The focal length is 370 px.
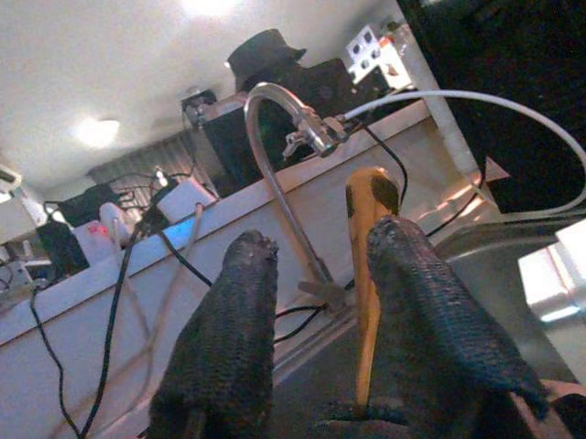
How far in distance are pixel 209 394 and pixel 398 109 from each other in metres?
0.75

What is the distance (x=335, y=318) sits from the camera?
0.57 metres

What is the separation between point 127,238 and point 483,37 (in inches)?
21.78

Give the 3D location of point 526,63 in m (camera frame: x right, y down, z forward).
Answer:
(0.283, -0.198, 0.450)

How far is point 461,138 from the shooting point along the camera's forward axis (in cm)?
60.7

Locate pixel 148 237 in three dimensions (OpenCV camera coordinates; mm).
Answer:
(-208, 18, 525)

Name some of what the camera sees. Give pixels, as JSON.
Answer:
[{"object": "utensil", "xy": [363, 215]}]

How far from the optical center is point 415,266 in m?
0.08

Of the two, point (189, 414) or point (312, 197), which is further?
point (312, 197)

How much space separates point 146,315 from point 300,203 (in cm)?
29.7

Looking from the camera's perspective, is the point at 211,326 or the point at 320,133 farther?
the point at 320,133

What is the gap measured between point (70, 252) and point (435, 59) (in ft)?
2.00

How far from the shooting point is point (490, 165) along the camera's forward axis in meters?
0.58

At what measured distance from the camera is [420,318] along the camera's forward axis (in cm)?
6.8

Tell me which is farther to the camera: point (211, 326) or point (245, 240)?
point (245, 240)

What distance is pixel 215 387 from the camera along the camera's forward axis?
0.06 meters

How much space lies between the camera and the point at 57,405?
471mm

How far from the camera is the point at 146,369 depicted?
0.52m
